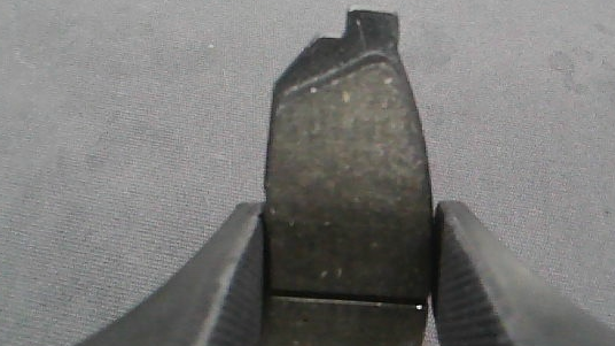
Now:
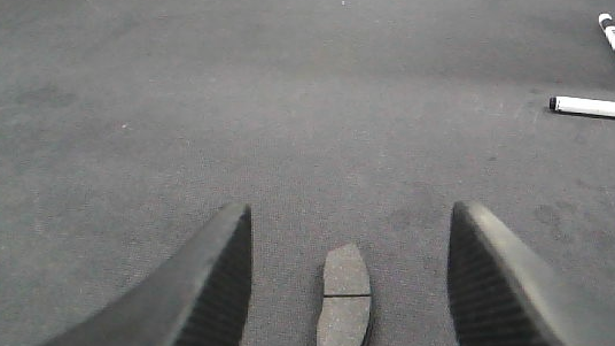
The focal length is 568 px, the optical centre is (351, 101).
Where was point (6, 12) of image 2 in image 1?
out of view
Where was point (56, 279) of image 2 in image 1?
[43, 113]
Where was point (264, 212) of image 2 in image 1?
[260, 49]
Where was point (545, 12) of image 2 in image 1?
out of view
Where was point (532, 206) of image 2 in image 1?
[547, 52]
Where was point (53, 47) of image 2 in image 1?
out of view
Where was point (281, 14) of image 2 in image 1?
out of view
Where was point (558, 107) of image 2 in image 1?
out of view
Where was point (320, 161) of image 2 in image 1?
out of view
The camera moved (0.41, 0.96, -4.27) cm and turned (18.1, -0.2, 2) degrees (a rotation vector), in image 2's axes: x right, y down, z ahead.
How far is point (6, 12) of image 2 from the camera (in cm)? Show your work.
Match in image 1: out of view, so can't triangulate
Estimated depth ~ 89.1 cm
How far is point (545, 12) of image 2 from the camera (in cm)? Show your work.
Match in image 1: out of view, so can't triangulate
Estimated depth ~ 87.2 cm
